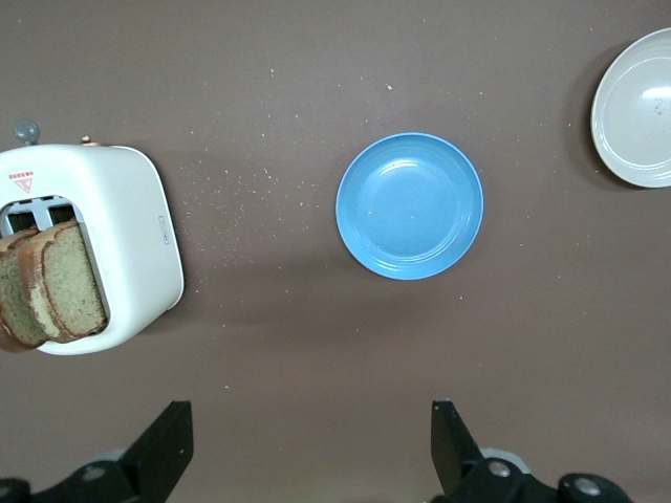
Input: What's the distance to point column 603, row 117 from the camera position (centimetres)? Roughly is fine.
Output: Around 53 cm
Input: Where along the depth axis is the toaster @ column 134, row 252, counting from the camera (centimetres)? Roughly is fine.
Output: Around 45 cm
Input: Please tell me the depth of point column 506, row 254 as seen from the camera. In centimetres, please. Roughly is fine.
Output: Around 59 cm
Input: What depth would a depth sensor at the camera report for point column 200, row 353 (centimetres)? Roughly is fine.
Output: Around 61 cm
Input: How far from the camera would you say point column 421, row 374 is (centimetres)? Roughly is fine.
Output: Around 62 cm
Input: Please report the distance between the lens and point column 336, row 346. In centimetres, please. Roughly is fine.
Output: Around 61 cm
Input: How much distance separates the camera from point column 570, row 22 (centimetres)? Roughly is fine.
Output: Around 52 cm
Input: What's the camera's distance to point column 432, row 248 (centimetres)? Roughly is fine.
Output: Around 57 cm
